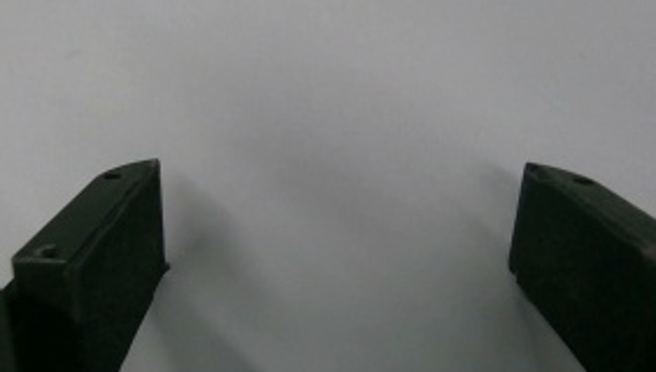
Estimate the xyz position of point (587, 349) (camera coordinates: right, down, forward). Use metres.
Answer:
(0.036, 0.023, 0.075)

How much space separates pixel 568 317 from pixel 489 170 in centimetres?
4.5

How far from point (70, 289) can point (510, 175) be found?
0.09 meters

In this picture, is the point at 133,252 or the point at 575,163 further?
the point at 575,163

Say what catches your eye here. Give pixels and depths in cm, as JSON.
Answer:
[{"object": "sheet", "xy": [319, 15], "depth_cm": 13.3}]

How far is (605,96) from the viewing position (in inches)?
5.04

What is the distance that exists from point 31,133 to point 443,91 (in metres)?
0.10

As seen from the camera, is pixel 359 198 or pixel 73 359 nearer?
pixel 73 359

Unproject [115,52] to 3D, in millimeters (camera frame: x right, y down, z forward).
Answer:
(-55, -34, 124)

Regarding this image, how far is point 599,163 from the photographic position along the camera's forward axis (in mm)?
120

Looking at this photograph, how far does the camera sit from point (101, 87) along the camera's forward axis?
120 millimetres

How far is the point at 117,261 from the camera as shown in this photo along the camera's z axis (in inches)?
2.74

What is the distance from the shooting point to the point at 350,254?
0.354 ft

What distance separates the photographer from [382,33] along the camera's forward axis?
0.432 ft

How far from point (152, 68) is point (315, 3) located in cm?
4.7

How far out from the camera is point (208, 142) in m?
0.12

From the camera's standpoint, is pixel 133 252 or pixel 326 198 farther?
pixel 326 198

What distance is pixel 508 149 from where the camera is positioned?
0.12m
